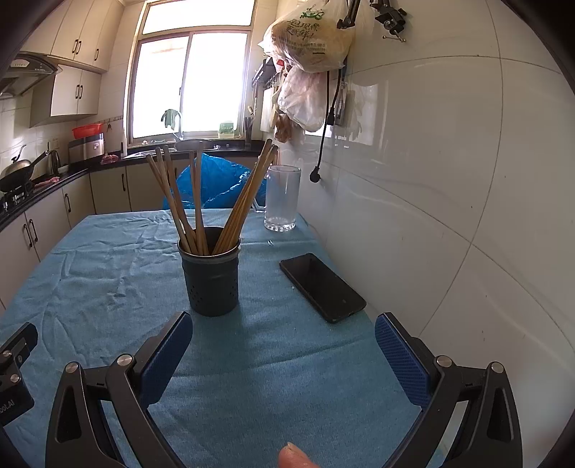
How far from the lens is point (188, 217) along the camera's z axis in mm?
553

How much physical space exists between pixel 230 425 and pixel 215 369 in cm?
7.1

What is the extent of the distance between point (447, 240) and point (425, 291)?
10.2cm

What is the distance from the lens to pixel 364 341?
0.274m

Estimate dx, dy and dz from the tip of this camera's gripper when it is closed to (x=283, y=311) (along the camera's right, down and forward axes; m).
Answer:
(-0.002, 0.054, 0.186)

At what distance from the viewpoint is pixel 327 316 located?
0.304 m

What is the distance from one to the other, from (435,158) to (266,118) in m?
1.524

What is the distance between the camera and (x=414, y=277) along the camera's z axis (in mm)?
360

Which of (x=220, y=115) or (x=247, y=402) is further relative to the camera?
(x=220, y=115)

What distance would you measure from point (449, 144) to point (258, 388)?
43.4 cm

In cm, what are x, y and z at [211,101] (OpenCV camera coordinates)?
(-66.6, -136.8, 163.5)

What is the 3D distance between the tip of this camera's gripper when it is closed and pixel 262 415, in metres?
0.140

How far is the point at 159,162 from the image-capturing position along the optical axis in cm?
23.4

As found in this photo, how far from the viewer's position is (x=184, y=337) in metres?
0.093

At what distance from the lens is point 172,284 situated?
33.2cm

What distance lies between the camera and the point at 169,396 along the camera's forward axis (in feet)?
0.570

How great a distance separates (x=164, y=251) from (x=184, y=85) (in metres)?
1.971

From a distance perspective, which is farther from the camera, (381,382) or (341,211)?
(341,211)

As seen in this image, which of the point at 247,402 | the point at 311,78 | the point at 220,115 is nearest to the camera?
the point at 247,402

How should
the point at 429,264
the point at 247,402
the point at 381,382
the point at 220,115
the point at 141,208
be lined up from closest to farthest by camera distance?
the point at 247,402, the point at 381,382, the point at 429,264, the point at 141,208, the point at 220,115

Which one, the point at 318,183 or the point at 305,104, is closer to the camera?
the point at 305,104

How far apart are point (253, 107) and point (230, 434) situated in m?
2.018

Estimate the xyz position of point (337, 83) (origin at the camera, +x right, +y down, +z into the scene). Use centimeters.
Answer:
(16.7, -51.3, 52.8)

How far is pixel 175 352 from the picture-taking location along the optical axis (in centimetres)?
8.2

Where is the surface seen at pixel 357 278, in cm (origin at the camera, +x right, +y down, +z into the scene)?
(19.4, 7.6, 55.4)

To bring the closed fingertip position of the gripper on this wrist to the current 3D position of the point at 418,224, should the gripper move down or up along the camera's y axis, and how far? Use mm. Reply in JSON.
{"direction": "up", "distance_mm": 81}

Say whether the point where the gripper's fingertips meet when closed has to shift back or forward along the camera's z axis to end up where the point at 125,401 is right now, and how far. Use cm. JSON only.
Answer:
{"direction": "back", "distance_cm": 9.0}
